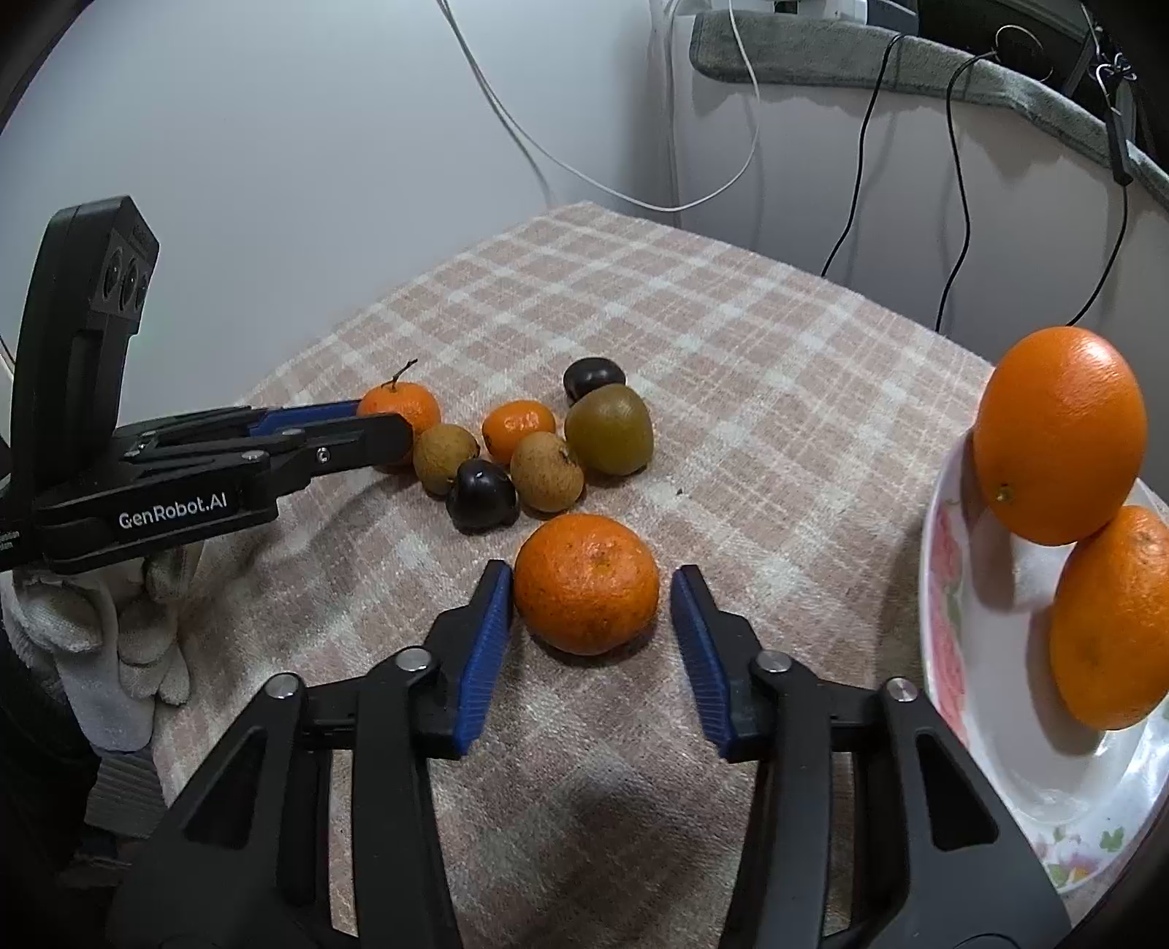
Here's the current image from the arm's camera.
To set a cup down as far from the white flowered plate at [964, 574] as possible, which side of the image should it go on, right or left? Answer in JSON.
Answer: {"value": "left"}
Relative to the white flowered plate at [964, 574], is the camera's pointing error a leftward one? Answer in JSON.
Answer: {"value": "yes"}
